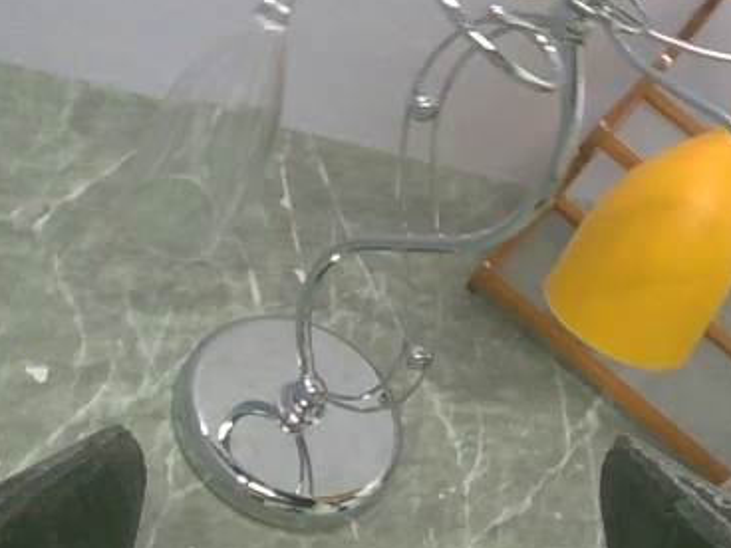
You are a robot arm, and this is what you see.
less depth (the surface at (537, 201) vs the surface at (223, 288)): the surface at (537, 201)
lens-to-surface at (569, 88) distance: 34.7cm
viewer distance to the surface at (6, 213): 55.3cm
distance camera to the surface at (300, 280): 62.7cm
